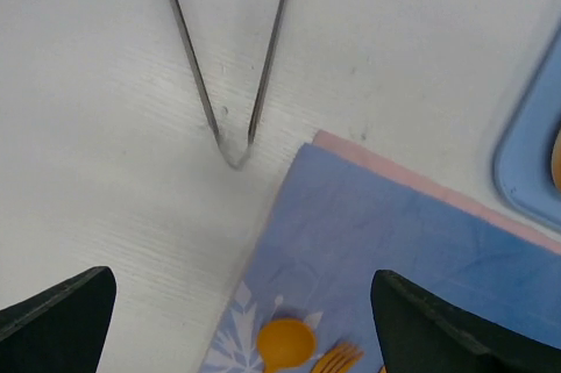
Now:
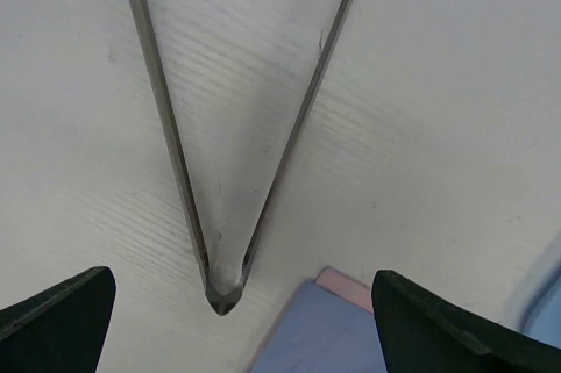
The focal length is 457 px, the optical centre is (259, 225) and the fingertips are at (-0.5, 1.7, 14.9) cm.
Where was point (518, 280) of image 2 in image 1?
[483, 129]
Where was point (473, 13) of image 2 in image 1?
out of view
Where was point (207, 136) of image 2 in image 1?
[207, 22]
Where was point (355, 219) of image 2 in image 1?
[339, 84]
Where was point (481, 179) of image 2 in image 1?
[438, 40]
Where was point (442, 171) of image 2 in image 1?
[406, 36]
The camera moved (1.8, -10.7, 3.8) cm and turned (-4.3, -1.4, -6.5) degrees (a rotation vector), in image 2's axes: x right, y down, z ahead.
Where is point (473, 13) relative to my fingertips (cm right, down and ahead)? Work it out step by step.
Same point in image 1: out of view, so can't triangulate
Depth ≈ 23.2 cm
Right of the camera ≈ 11.0 cm
Down from the camera ≈ -10.9 cm
From the fingertips = (right, down, depth) - fingertips = (11.0, -10.9, 23.2) - (-0.5, 1.7, 14.9) = (11.5, -12.6, 8.3) cm
Between the fingers? no
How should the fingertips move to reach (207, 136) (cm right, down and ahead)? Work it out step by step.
Same point in image 1: (207, 22)
Lens distortion: small
With the camera's turn undone = (207, 22) rotated by (4.3, 1.4, 6.5) degrees = (243, -24)
Parallax in y = -24 - 136 = -160 px
Pixels from centre = -24 - 225 = -249 px
Depth = (focal length × move down - pixels from centre × move ahead) / parallax = (457 × (-10.7) - (-249) × 3.8) / (-160) = (-4889.9 - (-946.2)) / (-160) = -3943.7 / (-160) = 24.6 cm
Right of the camera = (x - centre x) × depth / focal length = (207 - 259) × 24.6 / 457 = -2.8 cm
Down from the camera = (y - centre y) × depth / focal length = (136 - 225) × 24.6 / 457 = -4.8 cm
From the fingertips = (right, down, depth) - fingertips = (-2.8, -4.8, 24.6) - (-0.5, 1.7, 14.9) = (-2.3, -6.5, 9.7) cm
Between the fingers? no
